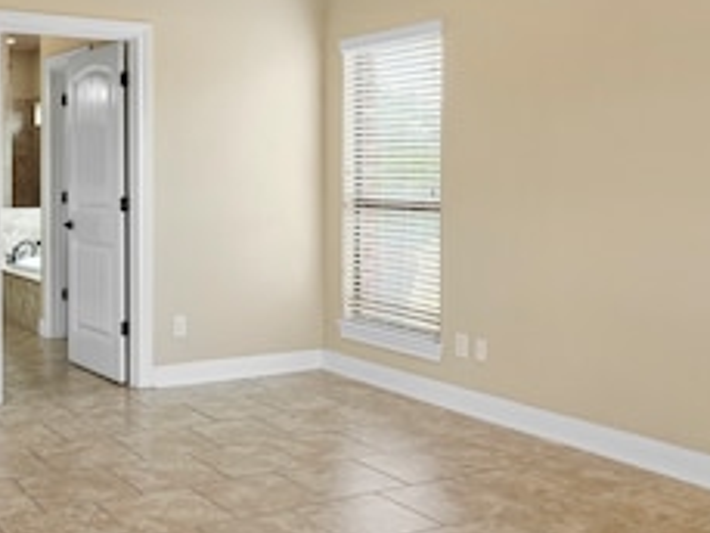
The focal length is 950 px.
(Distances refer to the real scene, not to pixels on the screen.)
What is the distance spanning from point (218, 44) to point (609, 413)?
3.02 m

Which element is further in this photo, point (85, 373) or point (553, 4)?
point (85, 373)

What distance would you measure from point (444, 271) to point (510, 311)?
49 centimetres

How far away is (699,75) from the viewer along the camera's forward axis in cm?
422

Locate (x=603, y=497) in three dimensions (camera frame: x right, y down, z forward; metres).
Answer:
(0.95, 0.91, 4.14)

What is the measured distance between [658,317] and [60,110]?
4175mm

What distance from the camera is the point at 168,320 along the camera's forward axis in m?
5.69

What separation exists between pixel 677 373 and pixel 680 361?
0.06 meters

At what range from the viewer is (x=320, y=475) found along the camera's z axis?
4.21m

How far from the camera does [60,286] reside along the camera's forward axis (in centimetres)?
693

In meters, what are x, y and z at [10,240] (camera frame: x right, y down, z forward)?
(-3.32, -0.24, 8.73)

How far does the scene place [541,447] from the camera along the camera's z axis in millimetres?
4803

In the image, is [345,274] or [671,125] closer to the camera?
[671,125]

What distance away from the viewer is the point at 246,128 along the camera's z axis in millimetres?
5915

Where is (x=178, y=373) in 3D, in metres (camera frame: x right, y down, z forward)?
(-1.10, 0.65, 5.75)

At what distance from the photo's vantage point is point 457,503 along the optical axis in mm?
3957

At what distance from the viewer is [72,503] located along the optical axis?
3.71 m

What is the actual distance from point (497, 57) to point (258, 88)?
161 cm

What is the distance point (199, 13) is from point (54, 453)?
2.79 meters

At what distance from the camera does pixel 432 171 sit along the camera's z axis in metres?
5.58
